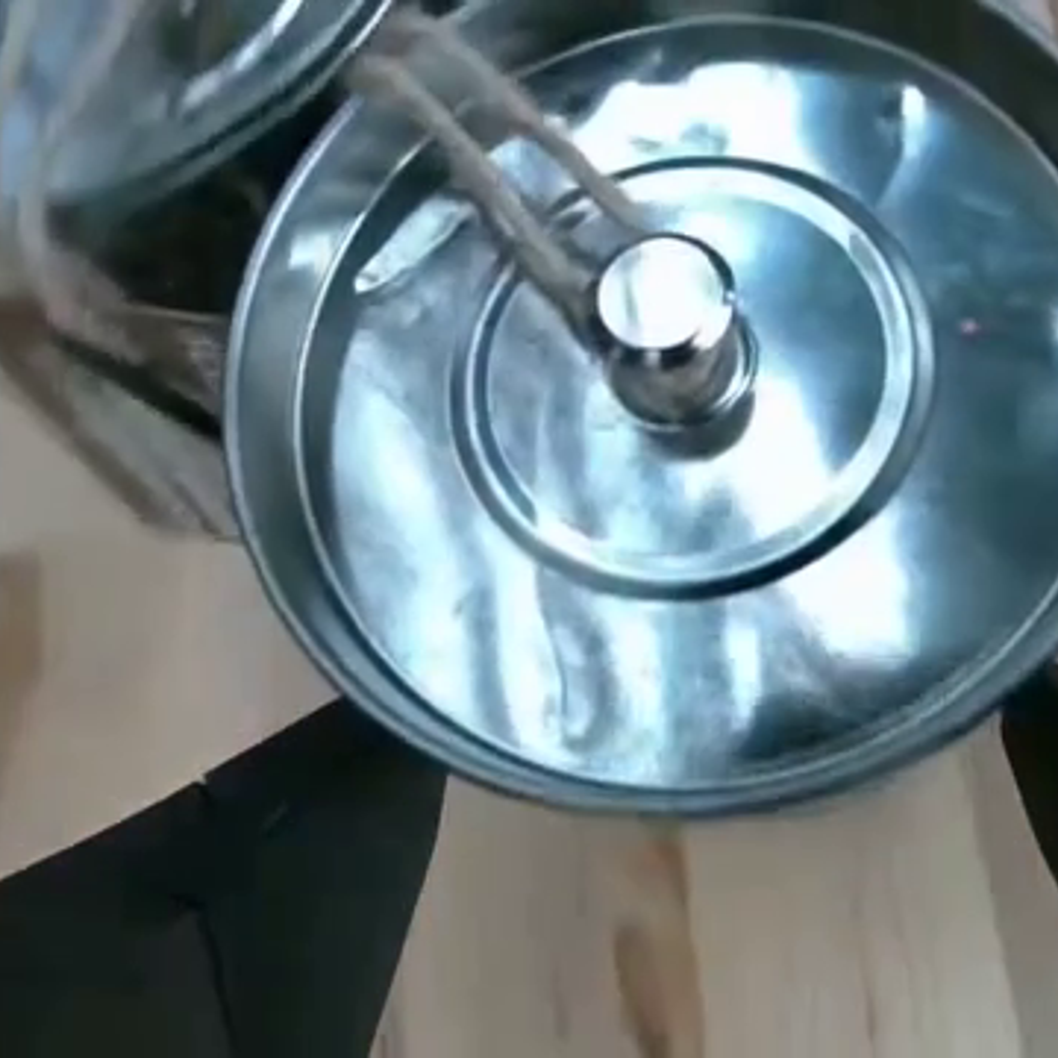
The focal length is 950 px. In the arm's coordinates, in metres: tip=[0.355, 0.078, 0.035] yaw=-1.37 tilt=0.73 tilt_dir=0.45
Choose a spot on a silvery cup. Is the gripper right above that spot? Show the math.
Silvery cup: pixel (683, 398)
Where the gripper would land: (751, 694)
Gap right in the picture ≈ -0.001 m
Gap up in the picture ≈ 0.023 m
Picture right, in the arm's axes = (cos(yaw), sin(yaw)) = (cos(-1.37), sin(-1.37)) = (0.199, -0.980)
Picture up, in the arm's axes = (-sin(yaw), cos(yaw)) = (0.980, 0.199)
Move = gap right · picture right + gap up · picture up = -0.001 · (0.199, -0.980) + 0.023 · (0.980, 0.199) = (0.022, 0.006) m
Target = tip + move = (0.355, 0.078) + (0.022, 0.006) = (0.377, 0.084) m
Distance to move = √(0.022² + 0.006²) = 0.023 m
Lined up (within 0.02 m)? 0.023 ≥ 0.02, so no
